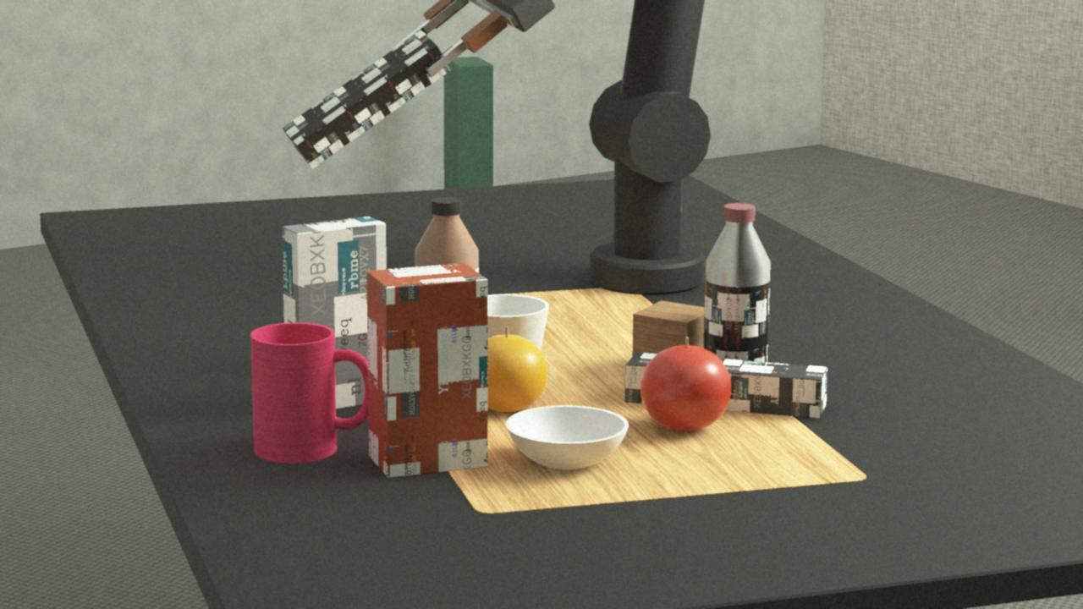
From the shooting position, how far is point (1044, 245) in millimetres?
5686

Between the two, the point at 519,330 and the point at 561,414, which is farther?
the point at 519,330

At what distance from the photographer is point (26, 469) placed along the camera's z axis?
395.8cm

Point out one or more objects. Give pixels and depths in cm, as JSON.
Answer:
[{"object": "mug", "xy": [299, 392], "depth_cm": 195.6}, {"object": "box", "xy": [427, 369], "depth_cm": 191.9}]

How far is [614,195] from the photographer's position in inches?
101.45

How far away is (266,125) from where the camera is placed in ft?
19.383

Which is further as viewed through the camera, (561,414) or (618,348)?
(618,348)

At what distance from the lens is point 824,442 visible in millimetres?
2034

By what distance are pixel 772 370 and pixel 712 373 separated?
112 millimetres

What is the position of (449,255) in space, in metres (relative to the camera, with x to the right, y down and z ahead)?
(-0.091, -0.048, 2.213)

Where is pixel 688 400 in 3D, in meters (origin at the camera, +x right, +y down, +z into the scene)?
(0.133, 0.087, 2.022)

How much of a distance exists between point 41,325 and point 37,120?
0.848 m

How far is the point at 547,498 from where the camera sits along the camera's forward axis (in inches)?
74.18

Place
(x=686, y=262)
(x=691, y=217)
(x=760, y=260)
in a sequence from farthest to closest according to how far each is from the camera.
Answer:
1. (x=691, y=217)
2. (x=686, y=262)
3. (x=760, y=260)

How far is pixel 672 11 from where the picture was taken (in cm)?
249.4

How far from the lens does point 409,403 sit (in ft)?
6.302

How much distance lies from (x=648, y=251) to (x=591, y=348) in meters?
0.259

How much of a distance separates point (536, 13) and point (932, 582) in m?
0.920
